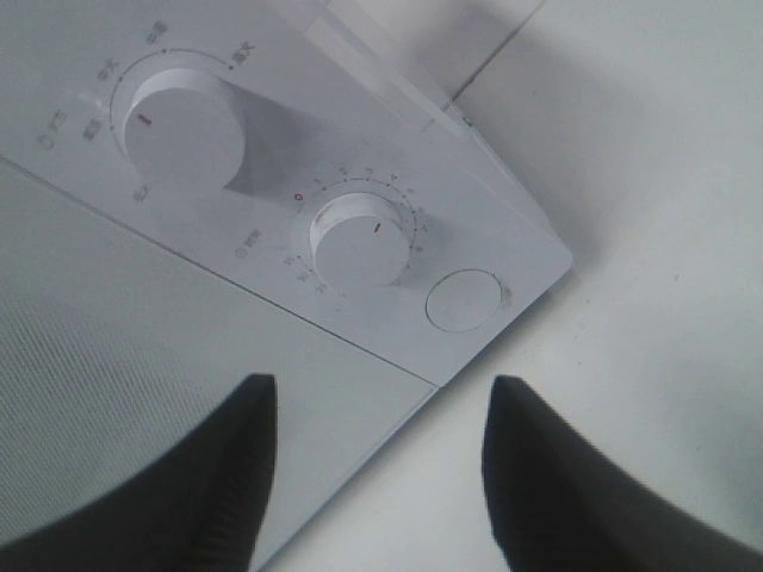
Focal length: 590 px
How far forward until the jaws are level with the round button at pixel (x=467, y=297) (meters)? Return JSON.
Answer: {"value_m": 0.142}
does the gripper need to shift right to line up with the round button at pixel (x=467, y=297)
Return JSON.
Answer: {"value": true}
